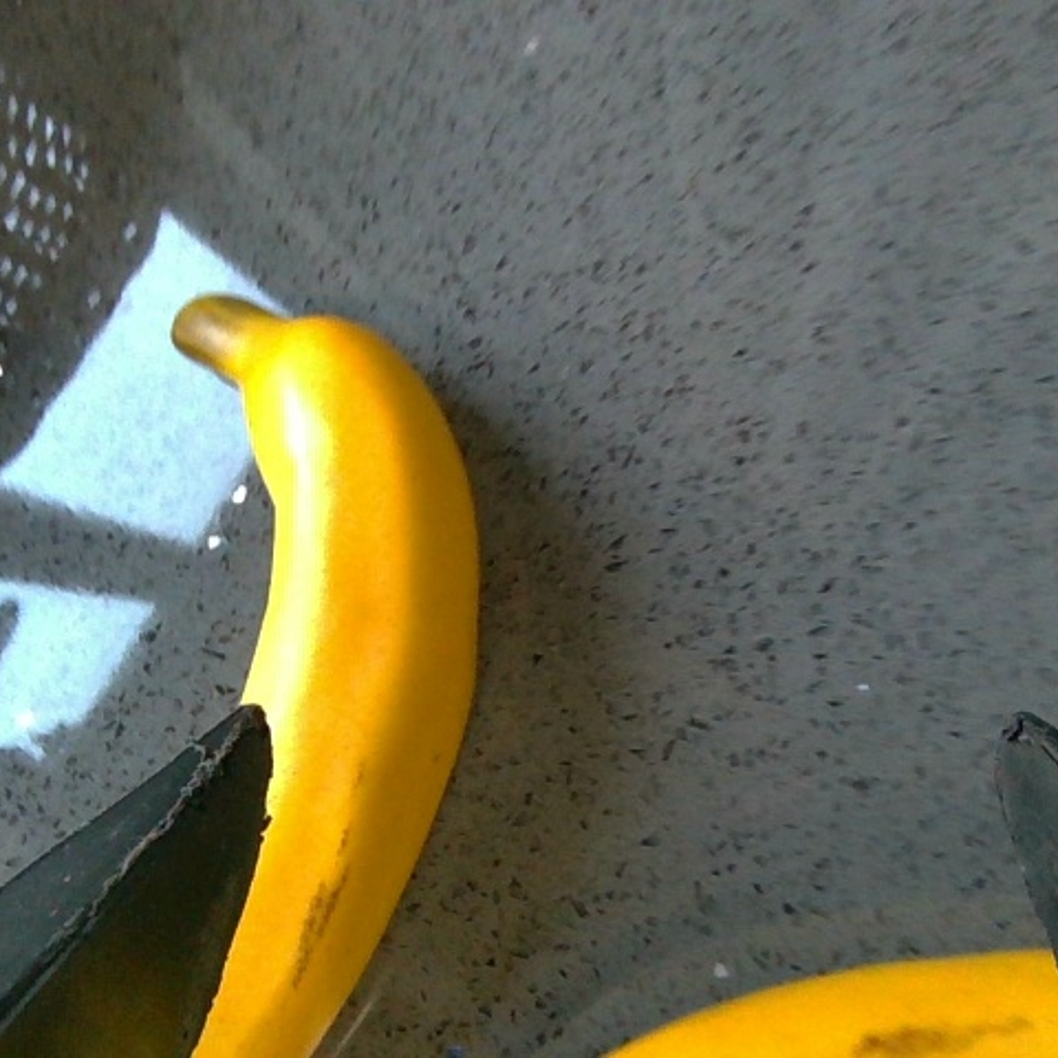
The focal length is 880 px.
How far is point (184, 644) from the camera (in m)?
0.191
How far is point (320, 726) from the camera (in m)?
0.141
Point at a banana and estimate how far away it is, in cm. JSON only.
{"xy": [369, 638], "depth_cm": 14.5}
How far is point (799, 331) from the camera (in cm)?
18.0
